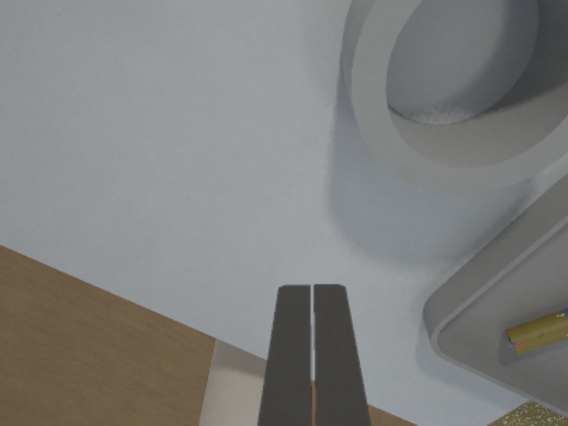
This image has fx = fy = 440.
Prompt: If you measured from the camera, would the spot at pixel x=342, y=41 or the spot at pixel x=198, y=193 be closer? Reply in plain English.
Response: Comparing how far the spot at pixel x=342, y=41 and the spot at pixel x=198, y=193 are from the camera, the nearer is the spot at pixel x=342, y=41.

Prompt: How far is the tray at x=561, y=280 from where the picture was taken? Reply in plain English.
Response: The tray at x=561, y=280 sits 274 mm from the camera.

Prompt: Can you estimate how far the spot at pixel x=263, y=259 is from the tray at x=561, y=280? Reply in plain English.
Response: The estimated distance from the spot at pixel x=263, y=259 to the tray at x=561, y=280 is 192 mm.

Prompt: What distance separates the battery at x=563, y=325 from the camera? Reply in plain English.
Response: From where the picture was taken, the battery at x=563, y=325 is about 276 mm away.

